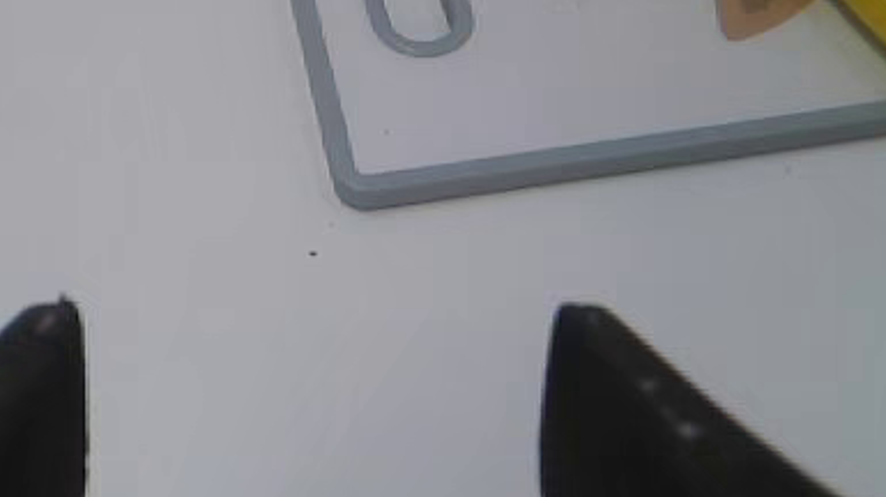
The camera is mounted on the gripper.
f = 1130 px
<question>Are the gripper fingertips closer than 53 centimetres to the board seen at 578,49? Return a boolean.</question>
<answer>True</answer>
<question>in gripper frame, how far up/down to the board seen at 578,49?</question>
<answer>Down 6.3 centimetres</answer>
